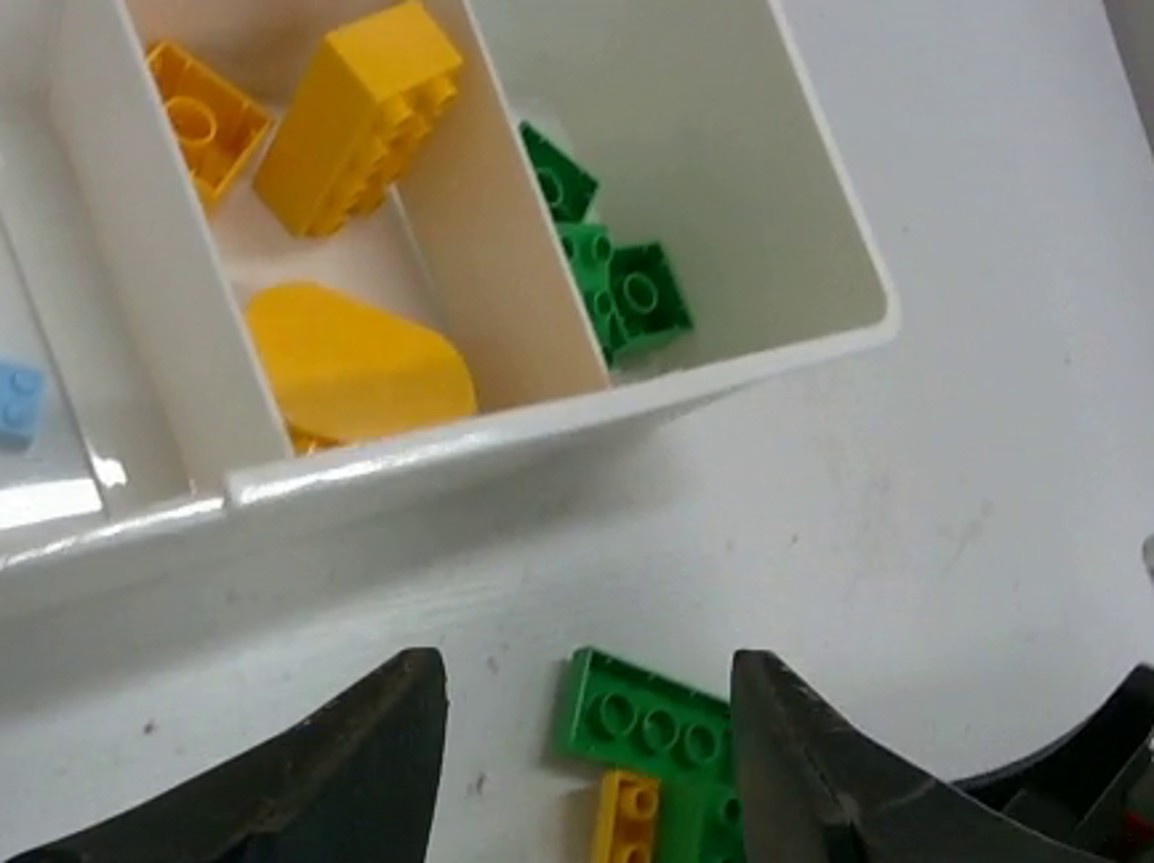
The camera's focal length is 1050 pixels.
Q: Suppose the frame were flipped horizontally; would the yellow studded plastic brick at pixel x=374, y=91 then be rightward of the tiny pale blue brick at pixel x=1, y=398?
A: No
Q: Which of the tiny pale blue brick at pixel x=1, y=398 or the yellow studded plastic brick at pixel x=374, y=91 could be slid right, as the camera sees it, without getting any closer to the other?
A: The yellow studded plastic brick
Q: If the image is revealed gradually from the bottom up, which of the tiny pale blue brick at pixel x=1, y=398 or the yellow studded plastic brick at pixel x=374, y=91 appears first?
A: The tiny pale blue brick
